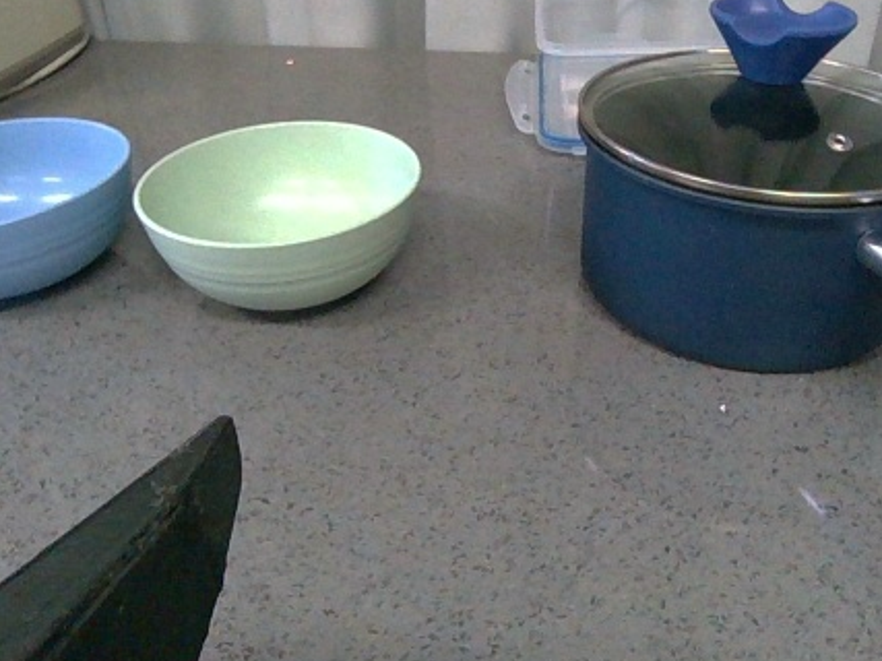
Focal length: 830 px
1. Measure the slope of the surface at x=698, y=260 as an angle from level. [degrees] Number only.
85
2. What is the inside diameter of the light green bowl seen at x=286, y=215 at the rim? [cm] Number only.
12.5
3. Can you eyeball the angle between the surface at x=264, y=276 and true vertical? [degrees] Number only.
16
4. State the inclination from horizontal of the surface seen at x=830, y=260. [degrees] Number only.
87
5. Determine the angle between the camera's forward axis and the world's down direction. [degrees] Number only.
54
